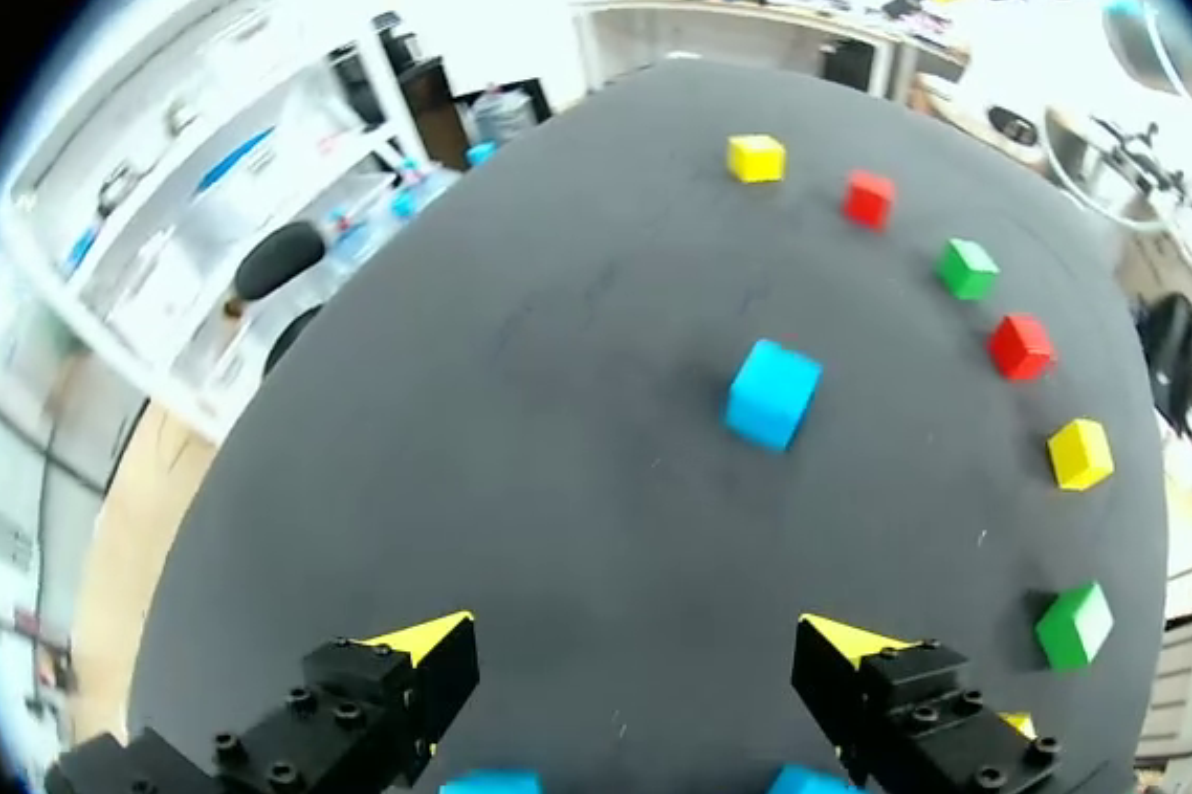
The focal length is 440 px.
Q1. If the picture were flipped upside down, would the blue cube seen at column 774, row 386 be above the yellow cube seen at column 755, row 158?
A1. yes

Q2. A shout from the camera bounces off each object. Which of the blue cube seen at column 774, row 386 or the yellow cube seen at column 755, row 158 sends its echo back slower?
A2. the yellow cube

